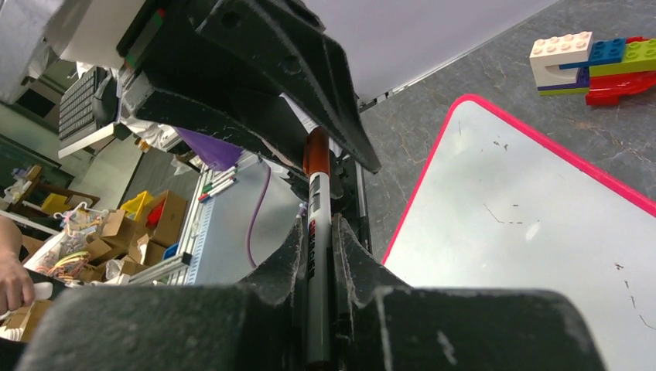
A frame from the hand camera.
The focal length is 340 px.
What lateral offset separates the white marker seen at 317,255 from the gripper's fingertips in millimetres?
1mm to the left.
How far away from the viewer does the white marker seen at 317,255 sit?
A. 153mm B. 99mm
B.
